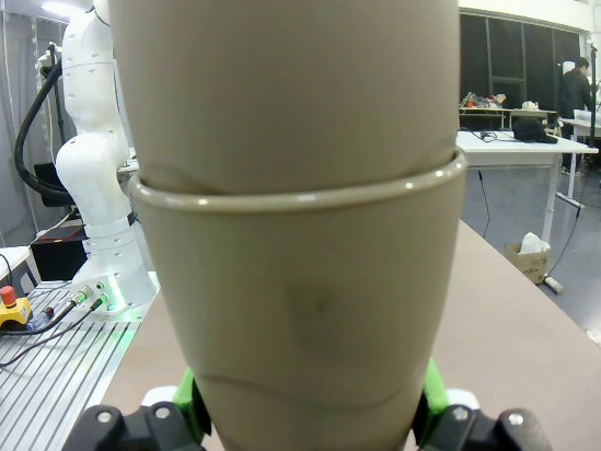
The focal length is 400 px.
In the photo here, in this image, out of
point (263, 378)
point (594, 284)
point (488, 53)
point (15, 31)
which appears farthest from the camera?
point (488, 53)

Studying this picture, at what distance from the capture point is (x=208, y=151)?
5.9 centimetres

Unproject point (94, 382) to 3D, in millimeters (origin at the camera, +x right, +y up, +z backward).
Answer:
(-367, -283, -598)

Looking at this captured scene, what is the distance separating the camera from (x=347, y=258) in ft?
0.21

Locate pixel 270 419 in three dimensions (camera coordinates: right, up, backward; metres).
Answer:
(-0.006, -0.044, -0.082)

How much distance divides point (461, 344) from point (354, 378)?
42.6 cm

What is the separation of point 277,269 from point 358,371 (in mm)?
30

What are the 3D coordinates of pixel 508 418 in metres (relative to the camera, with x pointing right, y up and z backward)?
(0.053, -0.048, -0.081)

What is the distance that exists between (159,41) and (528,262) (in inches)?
103.52

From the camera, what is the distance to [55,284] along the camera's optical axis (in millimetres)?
948

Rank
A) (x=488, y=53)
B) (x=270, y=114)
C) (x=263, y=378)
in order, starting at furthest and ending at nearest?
(x=488, y=53)
(x=263, y=378)
(x=270, y=114)

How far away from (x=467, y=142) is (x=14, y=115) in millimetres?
4081

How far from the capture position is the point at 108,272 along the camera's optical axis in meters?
0.79

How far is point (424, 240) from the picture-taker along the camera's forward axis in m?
0.07

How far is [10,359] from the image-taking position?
632 mm

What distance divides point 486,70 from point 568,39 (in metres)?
1.80

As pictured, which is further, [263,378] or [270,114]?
[263,378]

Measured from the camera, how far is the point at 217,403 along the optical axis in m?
0.09

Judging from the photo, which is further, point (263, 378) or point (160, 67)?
point (263, 378)

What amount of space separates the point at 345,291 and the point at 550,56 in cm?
714.9

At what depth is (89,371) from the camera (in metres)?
0.62

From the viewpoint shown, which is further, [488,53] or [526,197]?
[488,53]

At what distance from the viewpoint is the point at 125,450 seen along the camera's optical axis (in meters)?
0.08
